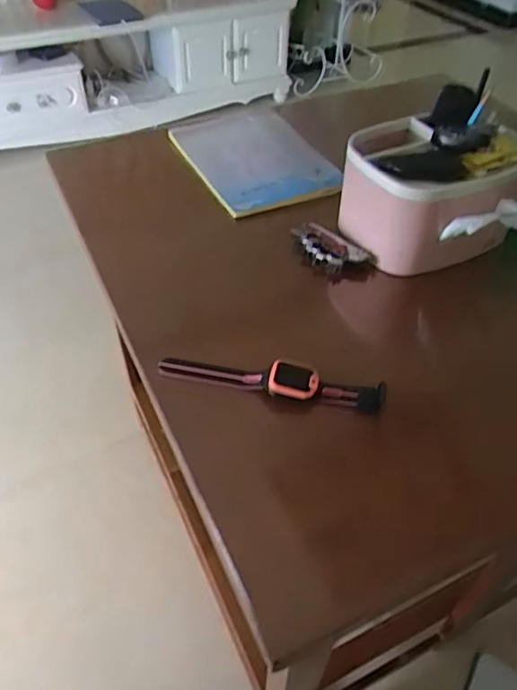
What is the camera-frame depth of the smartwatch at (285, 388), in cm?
52.8
